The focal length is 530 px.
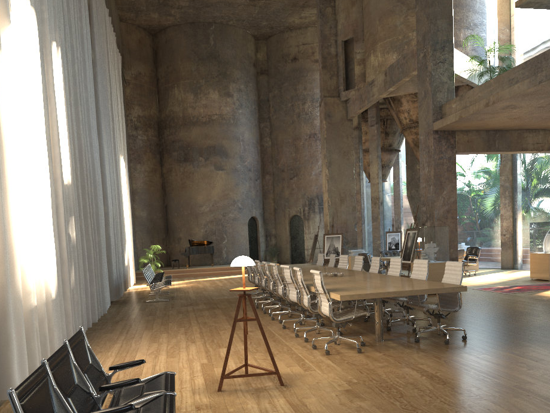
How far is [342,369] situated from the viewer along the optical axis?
5.47 metres

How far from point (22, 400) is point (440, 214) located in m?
11.8

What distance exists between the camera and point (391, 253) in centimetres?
1708

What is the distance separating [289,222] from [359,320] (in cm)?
1838

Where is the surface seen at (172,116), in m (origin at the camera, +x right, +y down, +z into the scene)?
(-4.86, -4.20, 26.00)

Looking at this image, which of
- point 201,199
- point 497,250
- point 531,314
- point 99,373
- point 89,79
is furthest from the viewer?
point 497,250

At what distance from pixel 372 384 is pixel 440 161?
915cm

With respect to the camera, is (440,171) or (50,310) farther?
(440,171)

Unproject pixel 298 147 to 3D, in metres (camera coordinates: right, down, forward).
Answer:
(1.16, -2.89, 26.74)

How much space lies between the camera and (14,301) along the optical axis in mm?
5006

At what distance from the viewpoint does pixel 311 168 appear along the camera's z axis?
26498 mm

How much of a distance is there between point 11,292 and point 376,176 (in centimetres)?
1557

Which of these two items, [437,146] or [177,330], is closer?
[177,330]

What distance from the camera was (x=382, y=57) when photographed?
17254 millimetres

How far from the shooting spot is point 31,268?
5.44m

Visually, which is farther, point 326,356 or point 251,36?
point 251,36

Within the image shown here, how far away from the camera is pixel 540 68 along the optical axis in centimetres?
966

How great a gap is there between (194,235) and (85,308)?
16494 mm

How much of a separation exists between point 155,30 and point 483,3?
51.0ft

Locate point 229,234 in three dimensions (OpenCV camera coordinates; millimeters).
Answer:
(-2182, 1329, 25372)

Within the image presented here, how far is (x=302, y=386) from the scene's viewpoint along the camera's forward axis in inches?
192

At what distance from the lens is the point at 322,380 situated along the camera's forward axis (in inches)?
199

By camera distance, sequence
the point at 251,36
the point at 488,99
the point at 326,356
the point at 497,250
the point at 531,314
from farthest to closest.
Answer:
the point at 497,250
the point at 251,36
the point at 488,99
the point at 531,314
the point at 326,356
